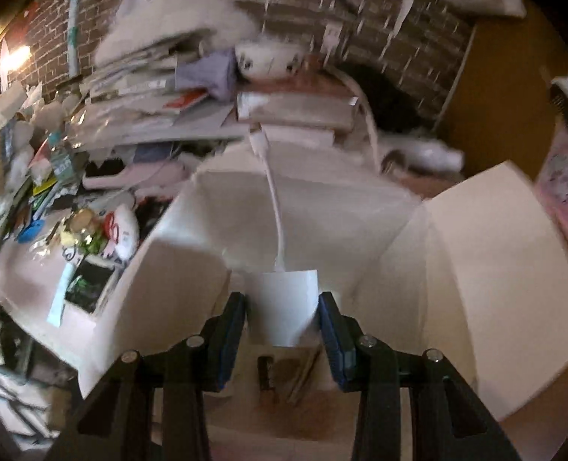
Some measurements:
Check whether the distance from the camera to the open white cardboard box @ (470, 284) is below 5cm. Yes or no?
no
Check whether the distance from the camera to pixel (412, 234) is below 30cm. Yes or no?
yes
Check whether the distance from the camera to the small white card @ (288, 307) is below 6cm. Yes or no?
no
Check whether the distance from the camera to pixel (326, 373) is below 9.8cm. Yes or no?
no
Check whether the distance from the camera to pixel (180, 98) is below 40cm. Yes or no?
yes
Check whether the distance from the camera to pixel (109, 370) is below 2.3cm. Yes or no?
no
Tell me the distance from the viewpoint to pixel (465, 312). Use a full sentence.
Pixel (465, 312) has a depth from the camera of 8.2cm.
